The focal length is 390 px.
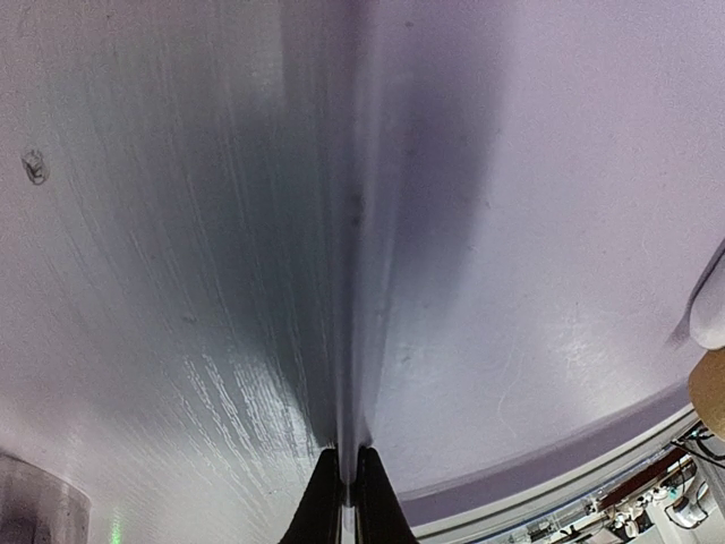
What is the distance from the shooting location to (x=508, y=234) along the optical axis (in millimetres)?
57

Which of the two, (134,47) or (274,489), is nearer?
(134,47)

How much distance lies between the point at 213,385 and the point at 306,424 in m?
0.03

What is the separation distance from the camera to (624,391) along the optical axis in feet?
0.41

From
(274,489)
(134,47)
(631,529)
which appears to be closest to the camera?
(134,47)

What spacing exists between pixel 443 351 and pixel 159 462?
0.261 ft

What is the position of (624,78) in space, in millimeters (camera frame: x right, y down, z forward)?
(41, -28, 43)

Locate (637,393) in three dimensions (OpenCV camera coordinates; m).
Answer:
(0.127, 0.058, 0.134)

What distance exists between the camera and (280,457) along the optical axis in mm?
91

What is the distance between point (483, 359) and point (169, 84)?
7.7 centimetres

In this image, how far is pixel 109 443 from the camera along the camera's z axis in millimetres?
75

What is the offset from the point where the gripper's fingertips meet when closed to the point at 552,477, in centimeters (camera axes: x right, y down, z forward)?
(9.3, 4.8, 5.2)

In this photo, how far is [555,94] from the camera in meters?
0.04

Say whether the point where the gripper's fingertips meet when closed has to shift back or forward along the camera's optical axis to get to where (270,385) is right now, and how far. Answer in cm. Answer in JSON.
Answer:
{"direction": "back", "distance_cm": 2.5}

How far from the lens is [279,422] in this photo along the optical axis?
7.8 centimetres

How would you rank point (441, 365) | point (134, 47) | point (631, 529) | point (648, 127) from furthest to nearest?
point (631, 529), point (441, 365), point (648, 127), point (134, 47)

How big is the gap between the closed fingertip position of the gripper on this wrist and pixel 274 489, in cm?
3.6

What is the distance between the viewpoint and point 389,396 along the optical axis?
0.08 metres

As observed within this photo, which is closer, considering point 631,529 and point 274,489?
point 274,489

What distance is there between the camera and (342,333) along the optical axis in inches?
2.48

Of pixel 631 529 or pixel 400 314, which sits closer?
pixel 400 314

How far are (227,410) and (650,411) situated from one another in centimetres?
21.2

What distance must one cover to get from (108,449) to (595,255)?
122mm

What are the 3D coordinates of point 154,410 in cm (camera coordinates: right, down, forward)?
(-4.1, 3.0, 6.8)

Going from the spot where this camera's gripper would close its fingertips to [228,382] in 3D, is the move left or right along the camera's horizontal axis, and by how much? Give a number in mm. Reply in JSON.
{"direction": "left", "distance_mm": 23}

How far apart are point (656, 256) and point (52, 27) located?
0.12 meters

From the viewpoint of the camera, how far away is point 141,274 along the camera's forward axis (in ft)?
0.15
